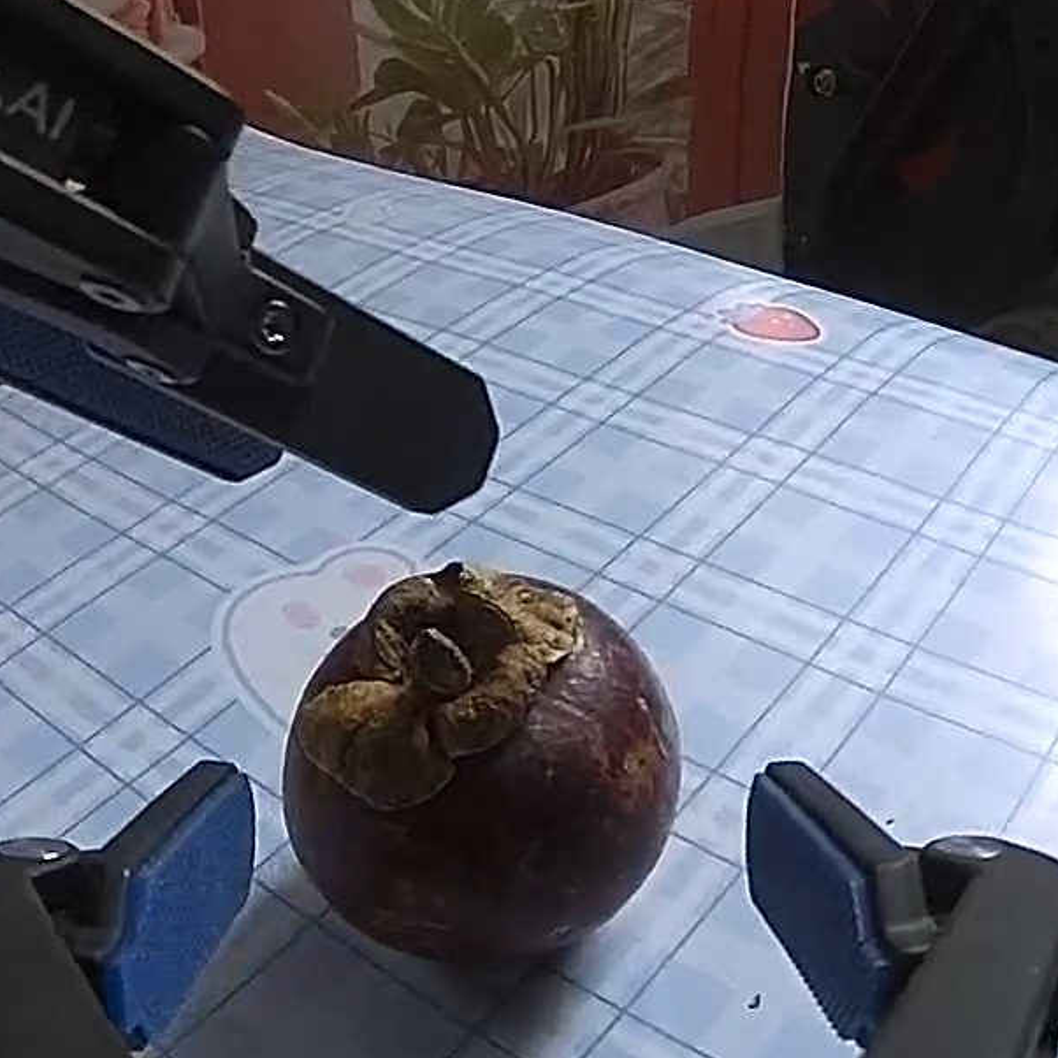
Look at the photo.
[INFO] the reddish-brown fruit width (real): 5 cm.
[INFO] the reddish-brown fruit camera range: 17 cm.
